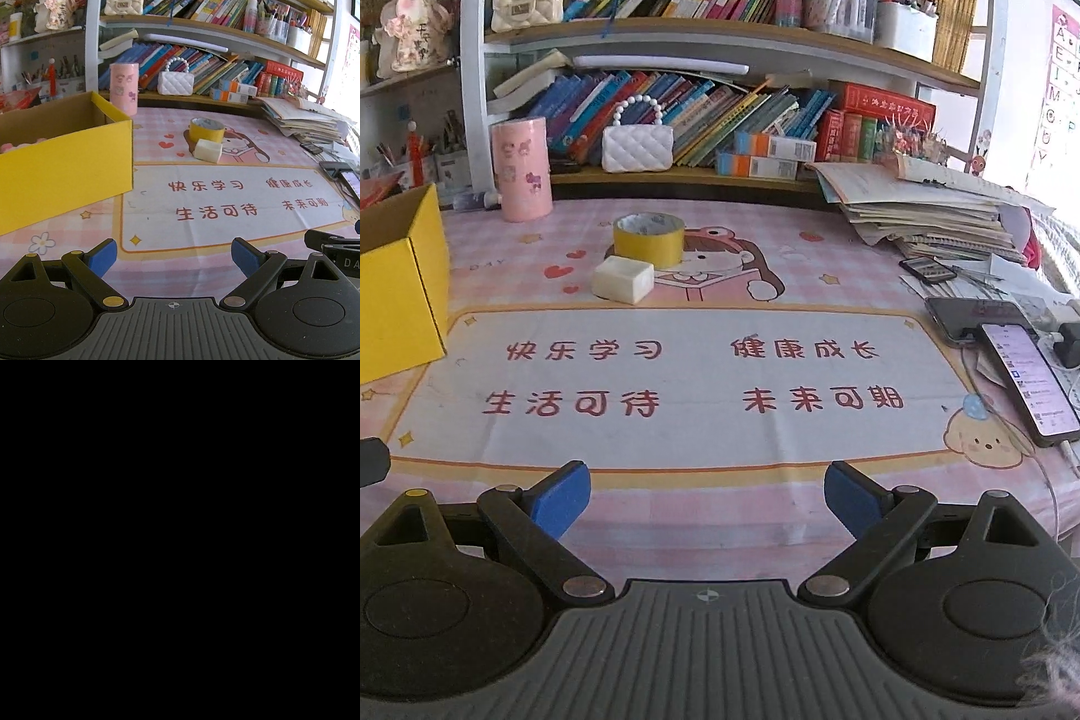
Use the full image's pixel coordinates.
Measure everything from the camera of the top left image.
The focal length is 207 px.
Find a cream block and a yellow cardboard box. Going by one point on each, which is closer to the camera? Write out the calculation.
Cream block: pixel (207, 150), depth: about 40.2 cm
Yellow cardboard box: pixel (47, 177), depth: about 21.7 cm
Comparison: 21.7 < 40.2
Answer: yellow cardboard box
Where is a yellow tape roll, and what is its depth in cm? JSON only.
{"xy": [207, 129], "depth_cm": 44.7}
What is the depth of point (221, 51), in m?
0.628
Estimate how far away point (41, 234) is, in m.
0.231
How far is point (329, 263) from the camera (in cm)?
7.3
